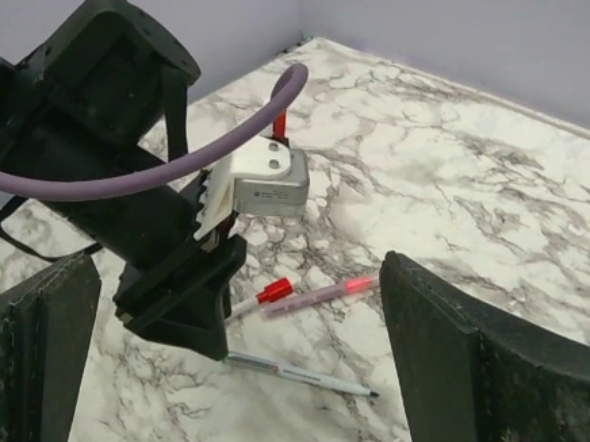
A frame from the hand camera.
### Identify whichever of the point at (202,395) and the point at (532,221) lies farther from the camera.
the point at (532,221)

### Which is closer to the camera if you compare the point at (405,27) and the point at (502,265)?
the point at (502,265)

### Farther one, the point at (420,54) or the point at (127,129)?
the point at (420,54)

### What's the distance to the point at (309,311) from the camera position (centimeters)? No need to be exact.
roughly 48 cm

### What's the length of the vector from the point at (127,129) to the point at (420,54) (centimeters)? No need to be exact.
roughly 56 cm

